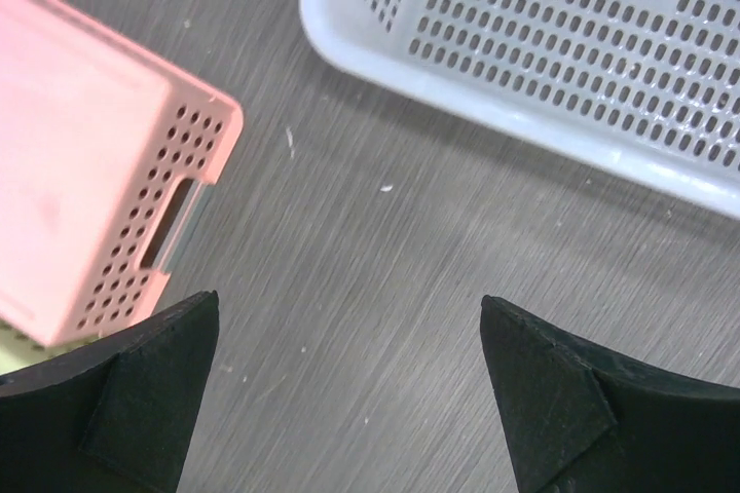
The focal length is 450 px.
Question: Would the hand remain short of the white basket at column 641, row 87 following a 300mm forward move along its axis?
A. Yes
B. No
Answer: B

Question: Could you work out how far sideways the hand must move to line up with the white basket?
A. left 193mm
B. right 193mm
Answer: B

